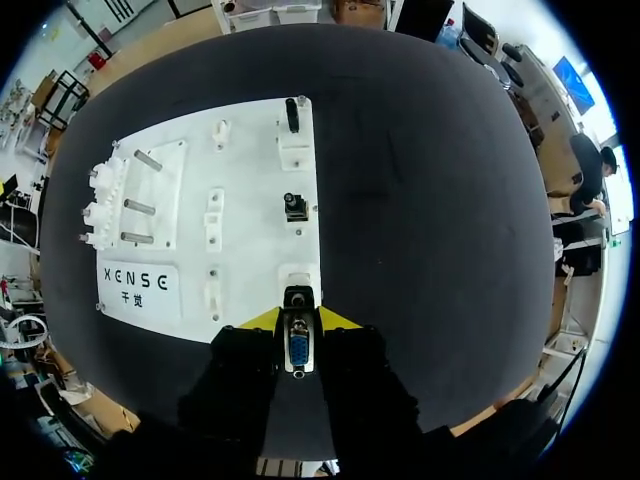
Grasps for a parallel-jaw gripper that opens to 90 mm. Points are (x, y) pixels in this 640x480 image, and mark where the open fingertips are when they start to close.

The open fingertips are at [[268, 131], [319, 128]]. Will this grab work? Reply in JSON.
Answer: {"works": true}

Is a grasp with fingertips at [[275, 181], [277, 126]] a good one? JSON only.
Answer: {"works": false, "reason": "slips"}

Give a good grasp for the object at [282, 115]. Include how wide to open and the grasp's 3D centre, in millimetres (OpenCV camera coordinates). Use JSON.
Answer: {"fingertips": [[268, 129], [319, 127]], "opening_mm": 45, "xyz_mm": [-12, -92, 167]}

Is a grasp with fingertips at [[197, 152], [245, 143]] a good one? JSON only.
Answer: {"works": false, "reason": "slips"}

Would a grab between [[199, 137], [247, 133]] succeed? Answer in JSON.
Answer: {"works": true}

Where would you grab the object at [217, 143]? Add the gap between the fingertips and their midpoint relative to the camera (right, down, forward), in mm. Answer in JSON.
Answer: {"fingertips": [[208, 136], [238, 132]], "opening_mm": 35, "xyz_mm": [-89, -104, 191]}

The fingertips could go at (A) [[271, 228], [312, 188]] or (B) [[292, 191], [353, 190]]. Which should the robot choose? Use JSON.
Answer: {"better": "A", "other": "finger_hits_object"}

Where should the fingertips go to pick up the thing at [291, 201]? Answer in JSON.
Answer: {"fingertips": [[274, 212], [321, 211]]}

